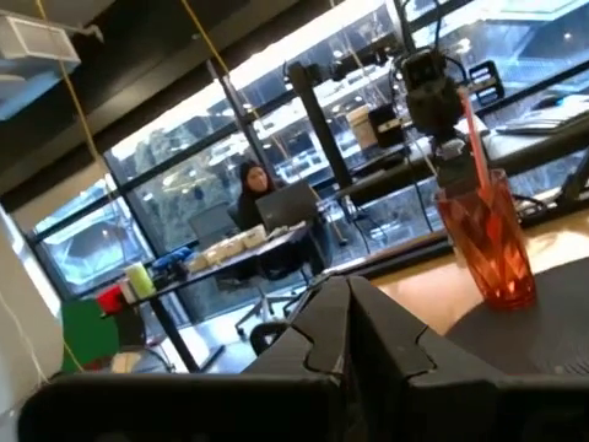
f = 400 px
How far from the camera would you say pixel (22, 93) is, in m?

3.34 m

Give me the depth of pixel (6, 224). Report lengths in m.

4.42 m

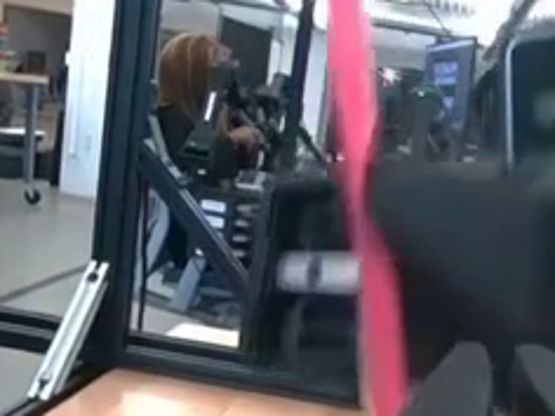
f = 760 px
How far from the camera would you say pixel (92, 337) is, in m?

0.81 m

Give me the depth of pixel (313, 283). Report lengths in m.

0.23 m

